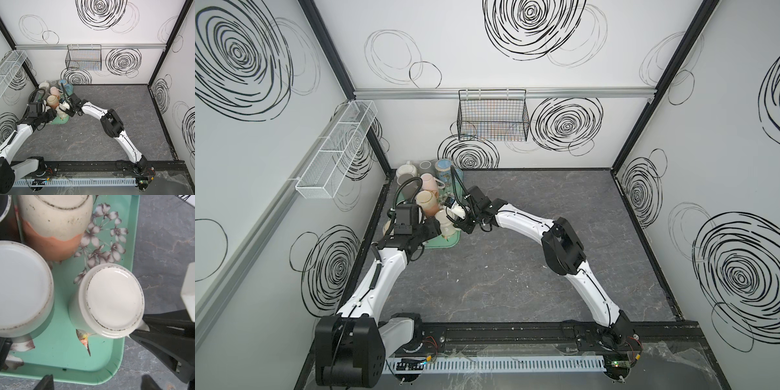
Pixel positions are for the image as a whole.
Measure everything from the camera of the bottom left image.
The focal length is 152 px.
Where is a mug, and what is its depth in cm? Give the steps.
Location: (114, 299)
Opposite edges: (103, 336), (111, 263)
Apparent size = √((111 - 103)² + (336 - 263)²) = 73 px
Real size ≈ 7.7 cm
Distance = focal length × real size / apparent size = 152 × 7.7 / 73 = 16.0 cm
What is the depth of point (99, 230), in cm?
28.3
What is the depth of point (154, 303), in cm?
29.8
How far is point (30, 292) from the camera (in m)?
0.121
